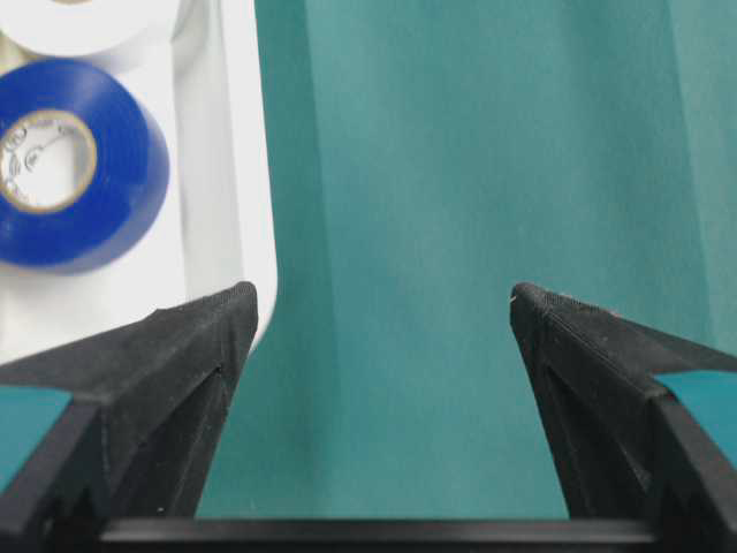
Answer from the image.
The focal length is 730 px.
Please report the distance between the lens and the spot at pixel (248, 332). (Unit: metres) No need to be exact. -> 0.16 metres
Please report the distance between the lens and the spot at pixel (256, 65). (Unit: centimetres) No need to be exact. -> 23 centimetres
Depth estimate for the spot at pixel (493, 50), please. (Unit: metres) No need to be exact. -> 0.27 metres
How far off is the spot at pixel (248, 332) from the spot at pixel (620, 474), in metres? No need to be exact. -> 0.08 metres
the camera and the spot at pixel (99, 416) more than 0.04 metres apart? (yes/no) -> yes
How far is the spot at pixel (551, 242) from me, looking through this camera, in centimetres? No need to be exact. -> 25 centimetres
